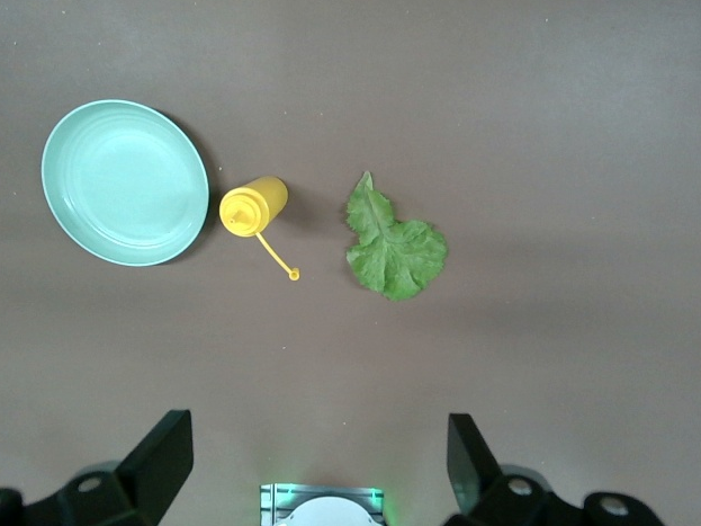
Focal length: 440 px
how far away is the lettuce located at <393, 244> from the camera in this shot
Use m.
0.557 meters.
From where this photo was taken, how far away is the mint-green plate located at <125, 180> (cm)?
Roughly 53.9 centimeters.
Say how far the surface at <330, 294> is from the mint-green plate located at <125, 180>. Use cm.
Around 29.5 centimeters, point to point.
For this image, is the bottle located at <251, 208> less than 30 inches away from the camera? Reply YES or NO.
YES.
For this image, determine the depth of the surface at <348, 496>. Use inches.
The depth is 27.3 inches.
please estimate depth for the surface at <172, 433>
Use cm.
Roughly 13.4 centimeters from the viewpoint.
